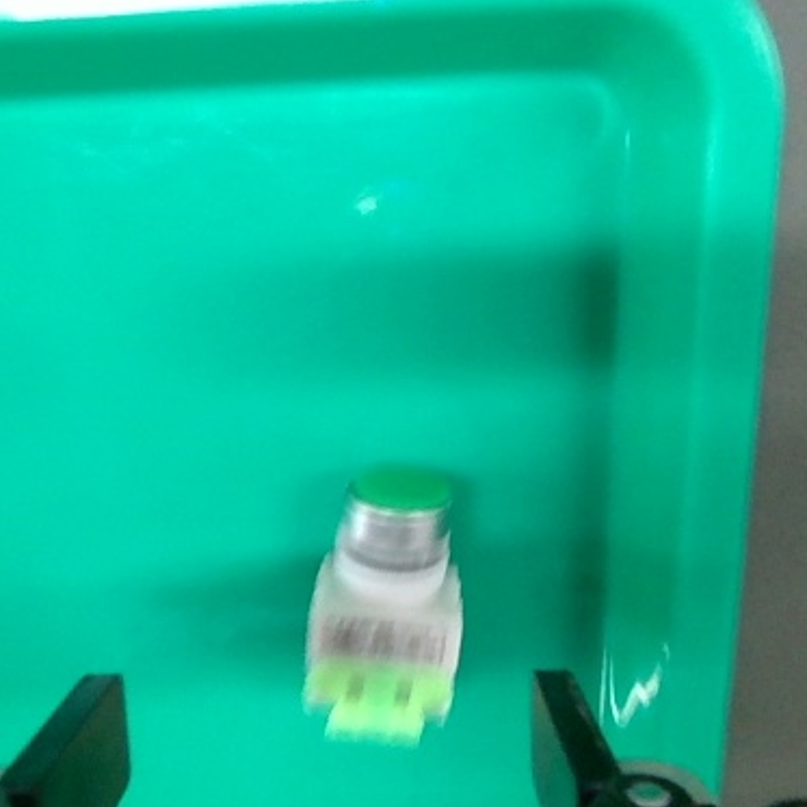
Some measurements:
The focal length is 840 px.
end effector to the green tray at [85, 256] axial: 1.9 inches
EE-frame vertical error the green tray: 3.9 inches up
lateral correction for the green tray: 2.4 inches left
